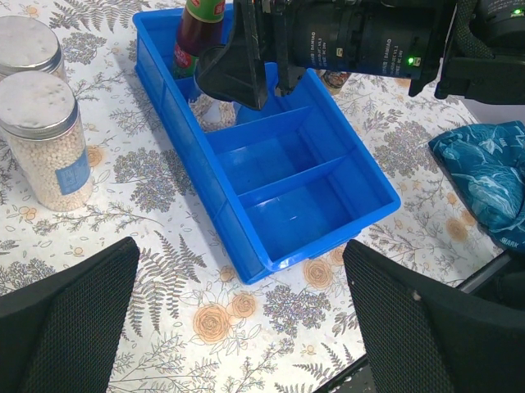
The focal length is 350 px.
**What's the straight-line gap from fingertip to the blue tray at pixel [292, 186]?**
0.309 meters

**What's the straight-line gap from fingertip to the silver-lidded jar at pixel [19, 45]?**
0.262 meters

